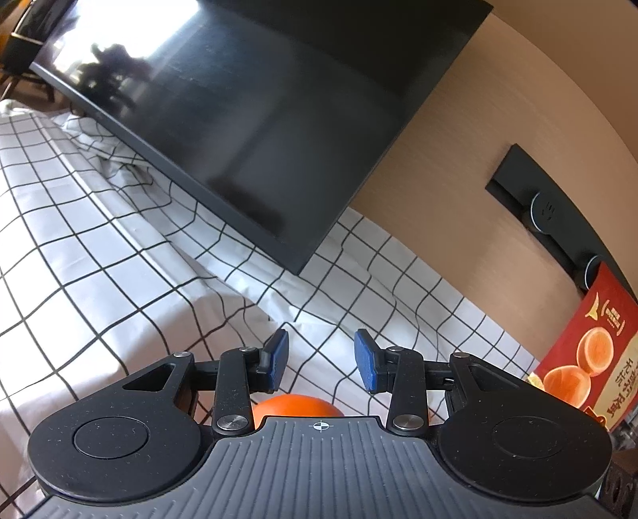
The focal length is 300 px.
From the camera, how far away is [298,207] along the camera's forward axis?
272 millimetres

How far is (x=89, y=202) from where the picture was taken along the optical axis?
21.8 centimetres

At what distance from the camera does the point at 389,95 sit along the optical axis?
0.255 m

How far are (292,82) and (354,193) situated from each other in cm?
13.3

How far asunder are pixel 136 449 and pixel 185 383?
0.031 meters

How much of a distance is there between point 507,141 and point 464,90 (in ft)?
0.317

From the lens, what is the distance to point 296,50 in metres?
0.256

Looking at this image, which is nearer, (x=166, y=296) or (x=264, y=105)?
(x=166, y=296)

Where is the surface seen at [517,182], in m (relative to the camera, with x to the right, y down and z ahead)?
(0.283, -0.117, 0.348)

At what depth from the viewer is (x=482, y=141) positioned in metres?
0.357

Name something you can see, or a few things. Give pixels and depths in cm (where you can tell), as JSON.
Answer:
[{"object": "red fruit box", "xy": [590, 359]}, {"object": "tan wall", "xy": [458, 151], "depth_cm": 36.8}, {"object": "dark monitor", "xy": [247, 111], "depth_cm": 26.7}]

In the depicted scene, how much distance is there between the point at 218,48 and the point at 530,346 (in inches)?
24.21

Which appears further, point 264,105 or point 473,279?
point 473,279

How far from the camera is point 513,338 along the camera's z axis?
39.3 centimetres

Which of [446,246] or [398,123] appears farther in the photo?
[446,246]

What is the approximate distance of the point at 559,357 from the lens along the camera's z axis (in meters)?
0.318

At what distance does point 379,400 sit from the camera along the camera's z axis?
1.111 feet

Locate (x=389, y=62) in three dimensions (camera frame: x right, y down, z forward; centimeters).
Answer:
(7.2, -20.8, 25.1)
